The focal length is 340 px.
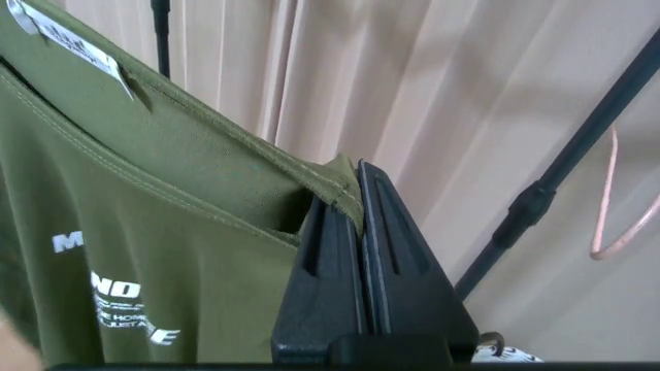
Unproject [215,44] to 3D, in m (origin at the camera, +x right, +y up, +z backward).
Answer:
(-0.278, 0.345, -0.825)

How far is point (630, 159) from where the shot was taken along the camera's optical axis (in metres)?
0.590

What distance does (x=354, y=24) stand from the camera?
0.657 m

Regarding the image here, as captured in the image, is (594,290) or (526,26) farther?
(594,290)

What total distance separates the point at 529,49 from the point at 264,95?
595mm

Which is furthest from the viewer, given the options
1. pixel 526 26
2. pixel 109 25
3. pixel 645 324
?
pixel 109 25

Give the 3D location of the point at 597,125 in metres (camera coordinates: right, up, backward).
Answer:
(0.246, 0.054, -0.304)

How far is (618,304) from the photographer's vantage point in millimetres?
752

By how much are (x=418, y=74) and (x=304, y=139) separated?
1.104ft

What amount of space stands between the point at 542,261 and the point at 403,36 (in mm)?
593

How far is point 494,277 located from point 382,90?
0.541 meters

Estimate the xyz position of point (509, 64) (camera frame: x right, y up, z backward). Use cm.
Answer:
(31.2, 20.7, -57.3)

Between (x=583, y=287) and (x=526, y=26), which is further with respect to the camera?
(x=583, y=287)

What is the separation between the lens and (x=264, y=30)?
767 mm

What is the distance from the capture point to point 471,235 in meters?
0.797

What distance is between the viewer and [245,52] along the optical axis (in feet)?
2.660

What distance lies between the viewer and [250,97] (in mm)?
892

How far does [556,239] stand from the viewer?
729 mm

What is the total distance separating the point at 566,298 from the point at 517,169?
0.375 m

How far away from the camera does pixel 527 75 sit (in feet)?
1.872

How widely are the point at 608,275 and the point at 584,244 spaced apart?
0.324 ft

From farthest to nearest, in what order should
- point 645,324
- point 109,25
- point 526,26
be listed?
1. point 109,25
2. point 645,324
3. point 526,26

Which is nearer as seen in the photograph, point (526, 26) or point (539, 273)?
point (526, 26)
